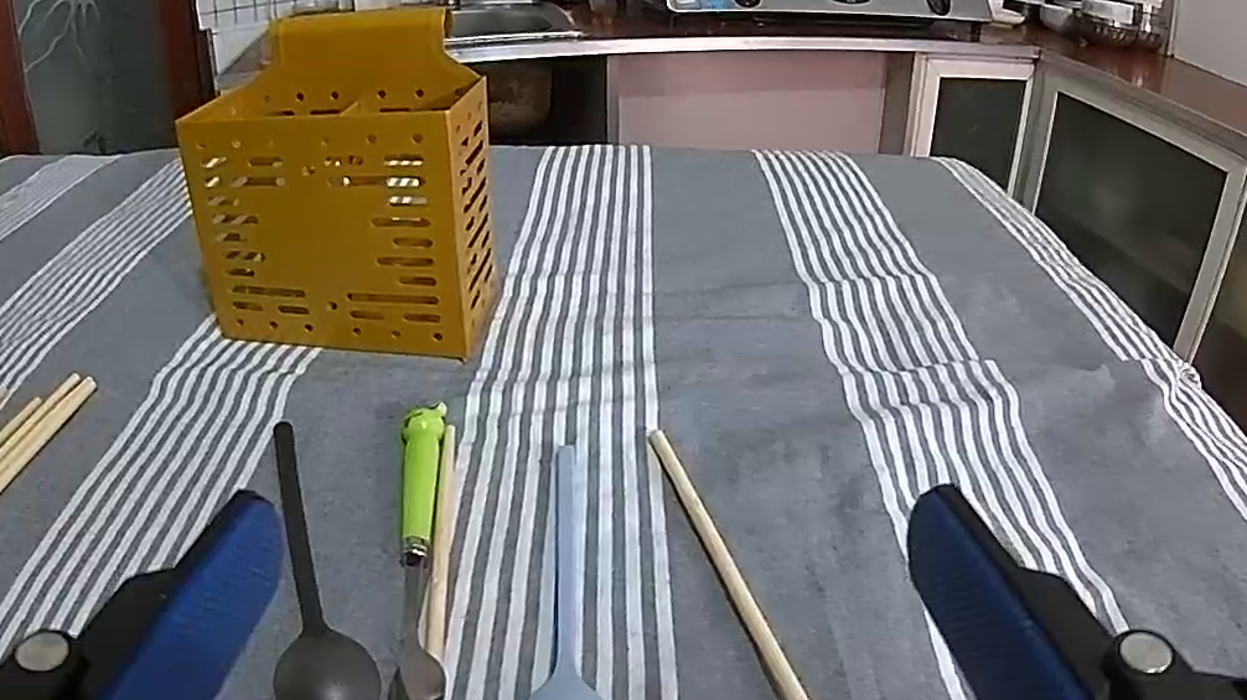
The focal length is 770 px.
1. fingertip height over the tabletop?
Approximately 12.5 centimeters.
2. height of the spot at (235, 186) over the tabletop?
Approximately 9.0 centimeters.
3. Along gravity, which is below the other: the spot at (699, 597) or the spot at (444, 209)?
The spot at (699, 597).
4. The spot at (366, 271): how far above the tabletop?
Approximately 4.4 centimeters.
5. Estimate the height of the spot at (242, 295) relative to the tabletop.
Approximately 2.7 centimeters.
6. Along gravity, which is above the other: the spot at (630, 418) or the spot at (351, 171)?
The spot at (351, 171).
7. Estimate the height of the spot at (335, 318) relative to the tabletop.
Approximately 1.6 centimeters.
